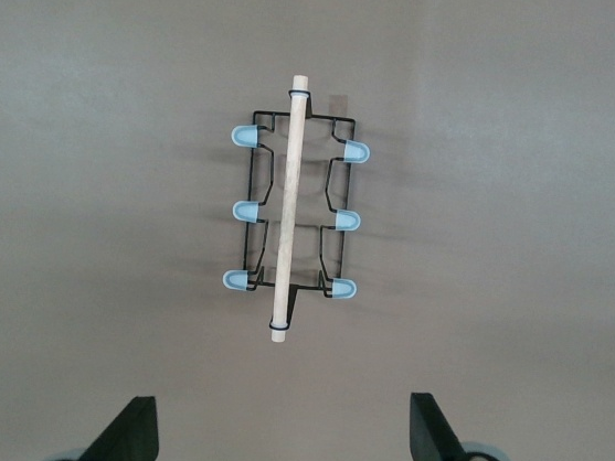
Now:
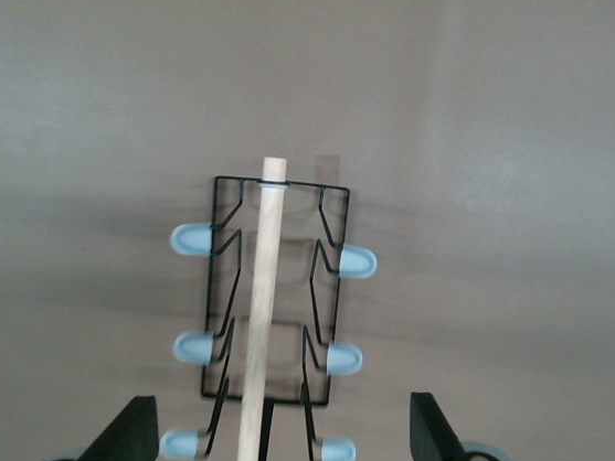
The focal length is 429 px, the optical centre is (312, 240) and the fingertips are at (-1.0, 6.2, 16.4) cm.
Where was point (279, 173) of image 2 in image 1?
[304, 86]
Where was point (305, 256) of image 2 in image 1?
[321, 173]
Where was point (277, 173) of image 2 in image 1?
[302, 86]
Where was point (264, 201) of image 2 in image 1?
[293, 102]
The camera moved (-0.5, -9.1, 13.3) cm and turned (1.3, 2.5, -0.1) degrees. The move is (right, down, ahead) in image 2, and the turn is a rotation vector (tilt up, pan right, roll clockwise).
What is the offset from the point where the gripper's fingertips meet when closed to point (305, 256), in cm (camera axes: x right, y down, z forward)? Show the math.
Same point in image 1: (321, 173)
Lens distortion: small
Without the rotation = (321, 173) rotated by (-1.3, -2.5, 0.1) degrees = (302, 183)
Shift in y = 183 - 256 = -73 px
Pixels from centre = 183 - 240 = -57 px
Depth = (focal length * move down - pixels from centre * move ahead) / shift = (429 * (-9.1) - (-57) * 13.3) / (-73) = (-3903.9 - (-758.1)) / (-73) = -3145.8 / (-73) = 43.1 cm
Right of the camera = (x - centre x) * depth / focal length = (305 - 312) * 43.1 / 429 = -0.7 cm
Down from the camera = (y - centre y) * depth / focal length = (256 - 240) * 43.1 / 429 = 1.6 cm
Offset = (right, down, depth) - fingertips = (-0.7, 1.6, 43.1) - (-1.0, 6.2, 16.4) = (0.3, -4.6, 26.7) cm
Would closing now pinch that exact spot? no
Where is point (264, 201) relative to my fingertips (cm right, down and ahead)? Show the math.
Same point in image 1: (293, 102)
Lens distortion: small
Without the rotation = (293, 102) rotated by (-1.3, -2.5, 0.1) degrees = (275, 112)
Shift in y = 112 - 201 = -89 px
Pixels from centre = 112 - 240 = -128 px
Depth = (focal length * move down - pixels from centre * move ahead) / shift = (429 * (-9.1) - (-128) * 13.3) / (-89) = (-3903.9 - (-1702.4)) / (-89) = -2201.5 / (-89) = 24.7 cm
Right of the camera = (x - centre x) * depth / focal length = (264 - 312) * 24.7 / 429 = -2.8 cm
Down from the camera = (y - centre y) * depth / focal length = (201 - 240) * 24.7 / 429 = -2.2 cm
Offset = (right, down, depth) - fingertips = (-2.8, -2.2, 24.7) - (-1.0, 6.2, 16.4) = (-1.8, -8.4, 8.3) cm
Would closing now pinch that exact spot? no
